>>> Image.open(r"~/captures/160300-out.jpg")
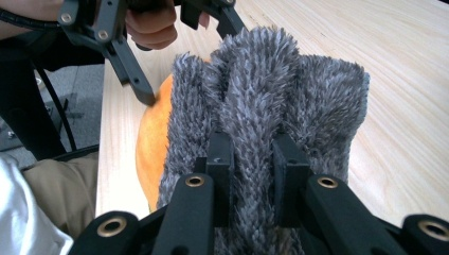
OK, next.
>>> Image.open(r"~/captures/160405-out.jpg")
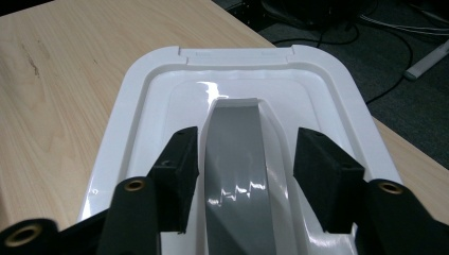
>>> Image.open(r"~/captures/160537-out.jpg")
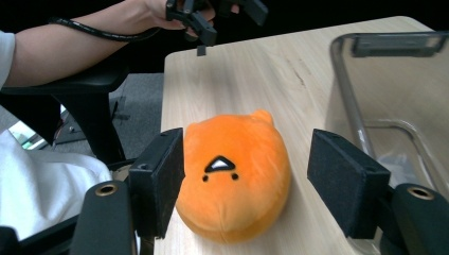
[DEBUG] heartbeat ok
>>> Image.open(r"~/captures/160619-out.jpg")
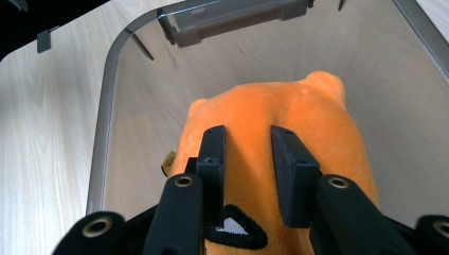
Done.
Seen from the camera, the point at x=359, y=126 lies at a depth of 21.8 centimetres.
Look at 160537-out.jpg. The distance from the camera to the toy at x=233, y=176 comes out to 19.9 centimetres.
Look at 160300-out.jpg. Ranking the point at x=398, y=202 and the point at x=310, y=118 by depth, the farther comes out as the point at x=398, y=202.
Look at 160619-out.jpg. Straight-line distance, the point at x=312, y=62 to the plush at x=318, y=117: 16.1 centimetres.
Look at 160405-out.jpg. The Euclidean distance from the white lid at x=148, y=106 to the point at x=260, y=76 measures 8.5 centimetres.
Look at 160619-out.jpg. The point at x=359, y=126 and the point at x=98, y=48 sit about 36.0 centimetres from each other.
